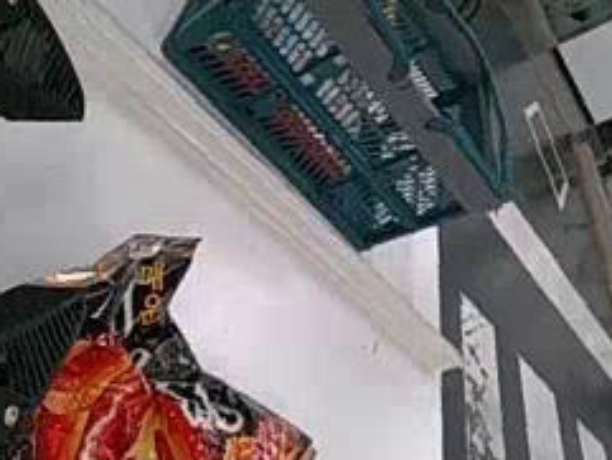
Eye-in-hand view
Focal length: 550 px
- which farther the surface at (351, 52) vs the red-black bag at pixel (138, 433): The surface at (351, 52)
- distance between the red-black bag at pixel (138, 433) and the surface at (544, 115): 7.28 m
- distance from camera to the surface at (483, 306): 3.08 m
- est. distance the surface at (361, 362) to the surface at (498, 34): 6.54 m
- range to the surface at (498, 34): 6.27 m
